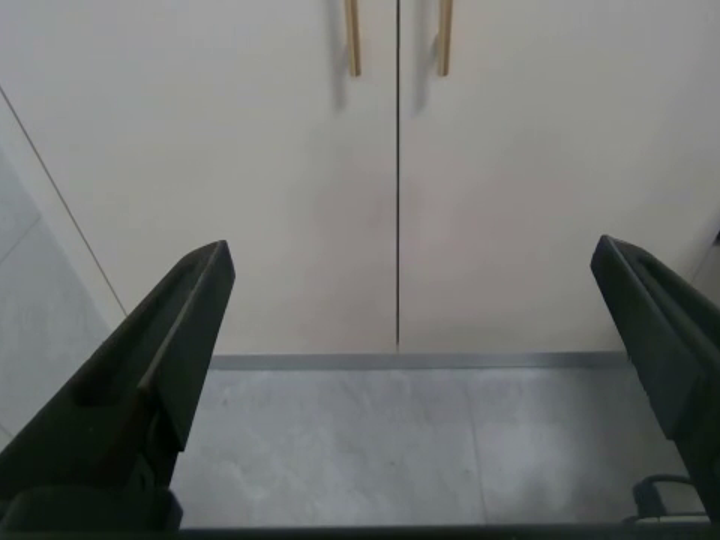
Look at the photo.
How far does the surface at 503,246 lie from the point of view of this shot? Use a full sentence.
Along the camera's viewing axis, the surface at 503,246 is 61.0 cm out.
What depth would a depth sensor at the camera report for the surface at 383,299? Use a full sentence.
The surface at 383,299 has a depth from the camera of 68.4 cm.
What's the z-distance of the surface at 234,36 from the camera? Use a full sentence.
The surface at 234,36 has a depth from the camera of 44.1 cm.
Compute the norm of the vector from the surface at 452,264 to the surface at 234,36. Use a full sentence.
Taking depth into account, the surface at 452,264 and the surface at 234,36 are 36.6 cm apart.
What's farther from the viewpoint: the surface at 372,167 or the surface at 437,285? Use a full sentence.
Comparing the surface at 437,285 and the surface at 372,167, the more distant object is the surface at 437,285.
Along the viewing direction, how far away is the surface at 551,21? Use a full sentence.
Relative to the camera, the surface at 551,21 sits at a depth of 42.2 cm.
